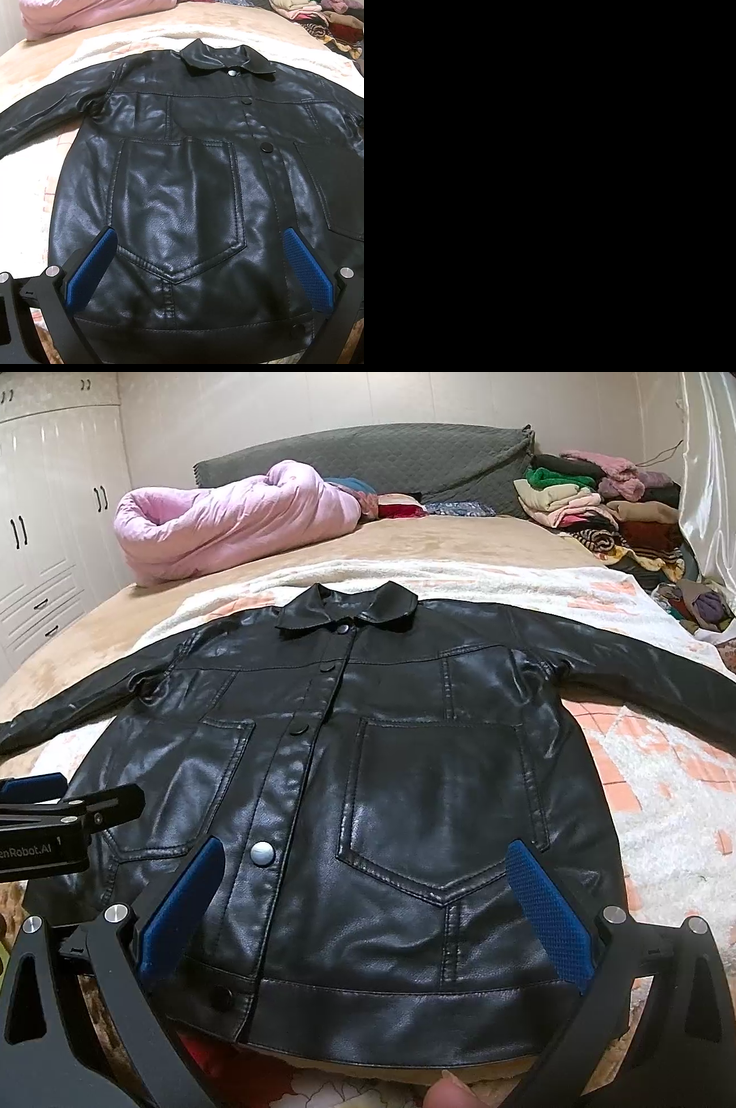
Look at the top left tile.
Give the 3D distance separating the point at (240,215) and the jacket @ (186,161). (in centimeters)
7.8 centimeters
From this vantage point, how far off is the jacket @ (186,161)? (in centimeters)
21.0 centimeters
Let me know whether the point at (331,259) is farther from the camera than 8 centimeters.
Yes
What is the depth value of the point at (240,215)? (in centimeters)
18.2 centimeters
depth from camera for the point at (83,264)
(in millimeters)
78 millimeters
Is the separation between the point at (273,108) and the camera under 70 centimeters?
Yes
